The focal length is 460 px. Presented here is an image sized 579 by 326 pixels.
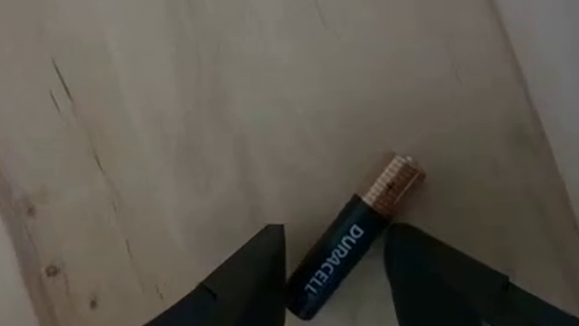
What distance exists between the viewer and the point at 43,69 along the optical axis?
0.12 meters

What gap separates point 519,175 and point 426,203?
0.02 meters

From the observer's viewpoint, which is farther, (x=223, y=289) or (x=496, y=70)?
(x=496, y=70)

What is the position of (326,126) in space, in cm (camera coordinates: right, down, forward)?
(0.8, -0.8, 10.5)

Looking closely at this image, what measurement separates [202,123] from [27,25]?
5.3 centimetres

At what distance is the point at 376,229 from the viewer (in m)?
0.10

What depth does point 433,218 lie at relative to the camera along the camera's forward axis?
0.335ft

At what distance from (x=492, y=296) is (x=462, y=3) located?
0.06 meters

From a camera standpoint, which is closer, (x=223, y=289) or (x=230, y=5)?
(x=223, y=289)

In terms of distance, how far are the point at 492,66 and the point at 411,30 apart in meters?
0.02

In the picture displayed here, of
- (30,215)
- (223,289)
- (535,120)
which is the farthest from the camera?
(30,215)

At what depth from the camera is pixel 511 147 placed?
0.10m

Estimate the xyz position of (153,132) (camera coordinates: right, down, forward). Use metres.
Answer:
(-0.033, -0.007, 0.113)

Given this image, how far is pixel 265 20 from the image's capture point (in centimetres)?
10.6

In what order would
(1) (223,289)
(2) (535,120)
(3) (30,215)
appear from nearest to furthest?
(1) (223,289), (2) (535,120), (3) (30,215)

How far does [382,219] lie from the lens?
0.10 m

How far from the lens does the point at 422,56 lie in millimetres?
101

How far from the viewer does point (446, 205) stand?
101mm

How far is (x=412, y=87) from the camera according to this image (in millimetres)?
101

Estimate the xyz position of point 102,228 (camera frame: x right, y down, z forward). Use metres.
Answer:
(-0.047, 0.016, 0.116)

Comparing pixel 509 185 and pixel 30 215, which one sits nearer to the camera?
pixel 509 185

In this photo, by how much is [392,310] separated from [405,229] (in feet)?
0.07

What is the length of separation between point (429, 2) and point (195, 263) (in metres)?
0.08
